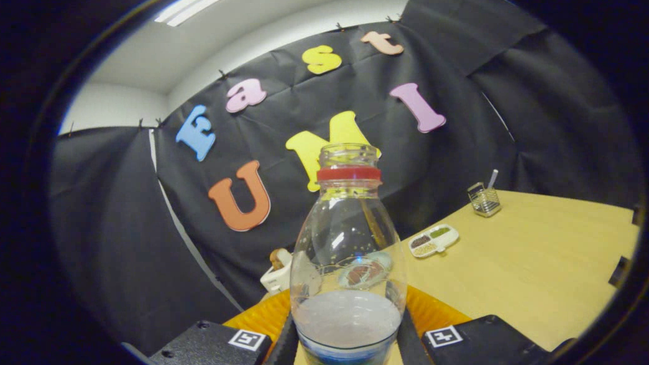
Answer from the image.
[request] Seen from the camera, which is farther off, the bottle at (347, 272) or the small divided dish at (434, 240)?
[reply] the small divided dish
[request] Could you check which is nearer to the camera, the surface at (308, 152) or the surface at (306, 305)?
[reply] the surface at (306, 305)
[request] Give me the depth of the surface at (365, 296).
[reply] 3 inches
